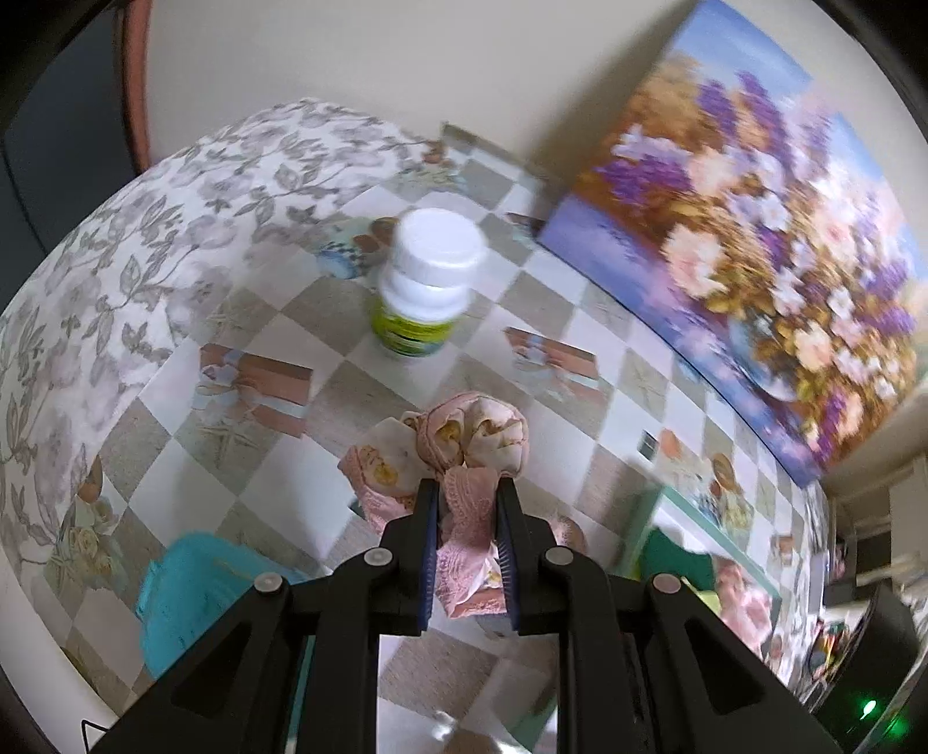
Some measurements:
Prompt: Judging by the image, how wide do you think the white pill bottle is? Measure in centimeters.
Response: about 5.7 centimeters

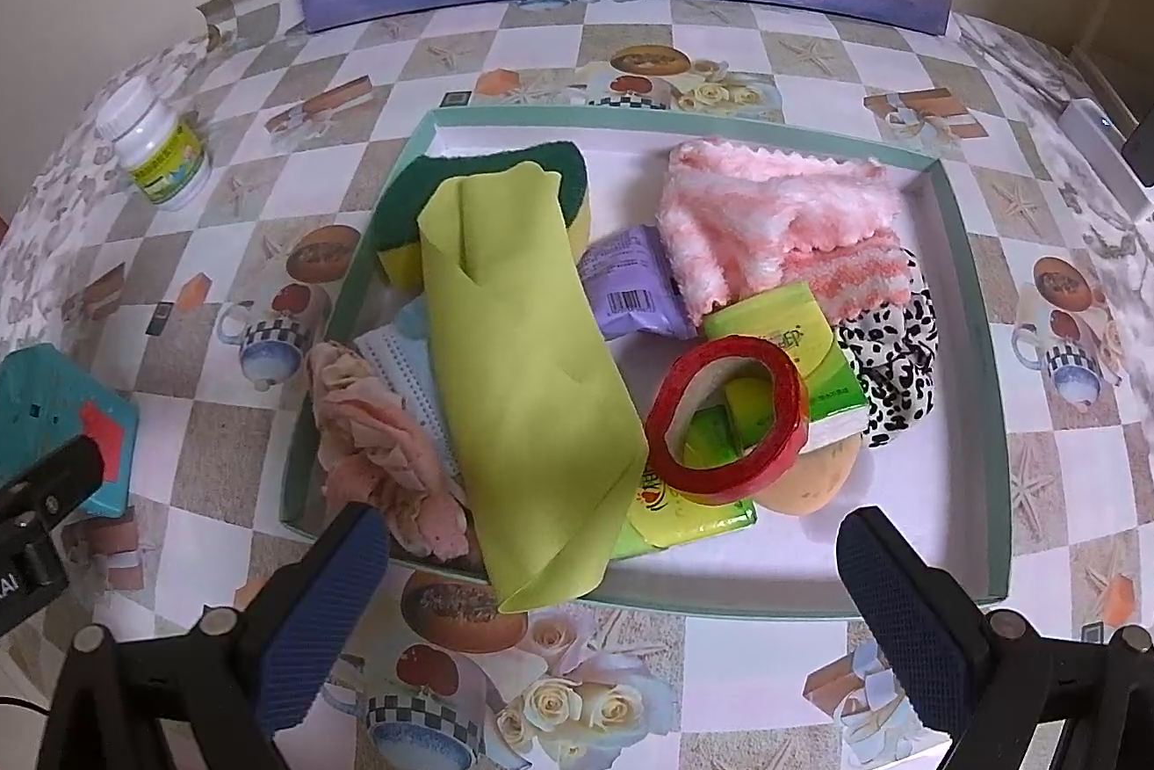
Prompt: Judging by the image, how wide do you think the lime cloth is? Measure in centimeters.
Response: about 6.2 centimeters

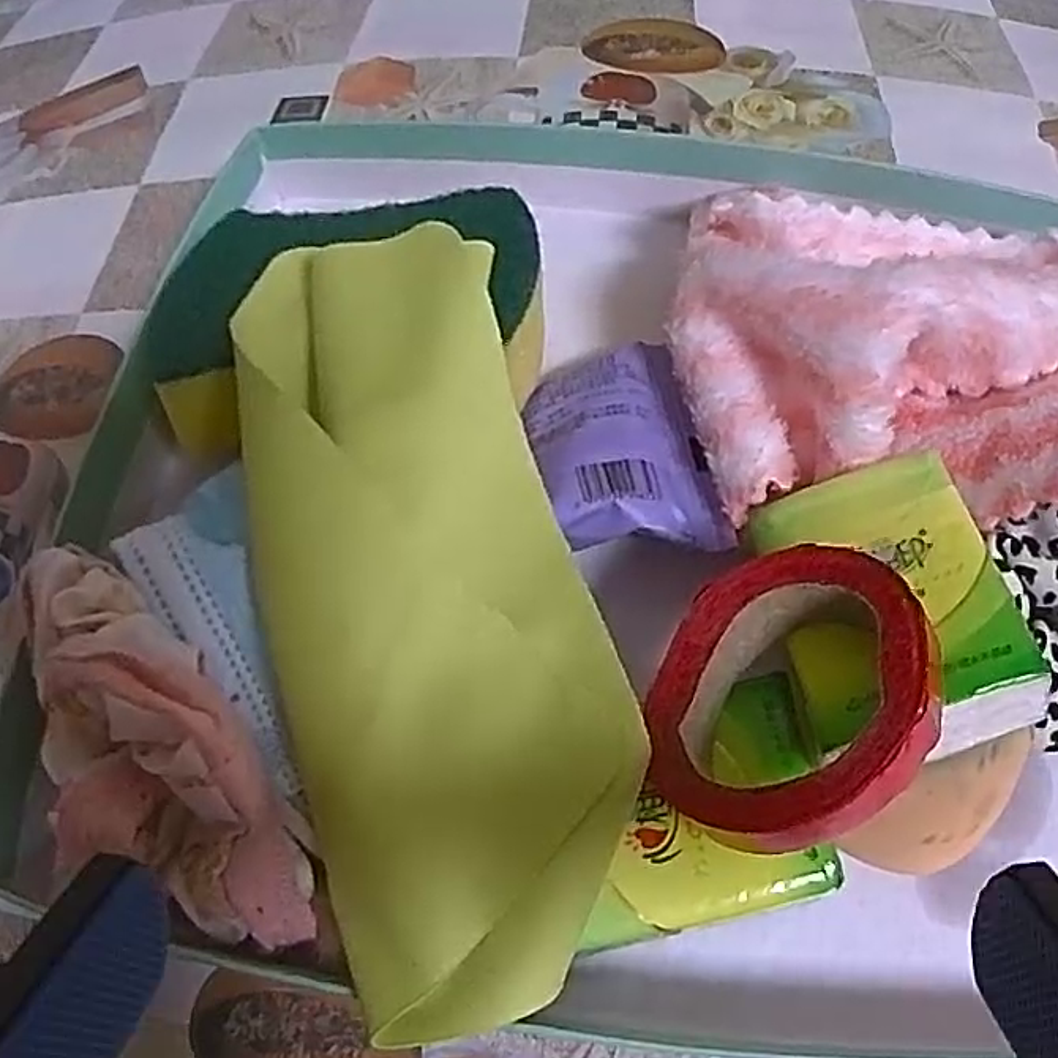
Prompt: Judging by the image, how wide do you think the yellow-green cloth is? Measure in centimeters.
Response: about 6.3 centimeters

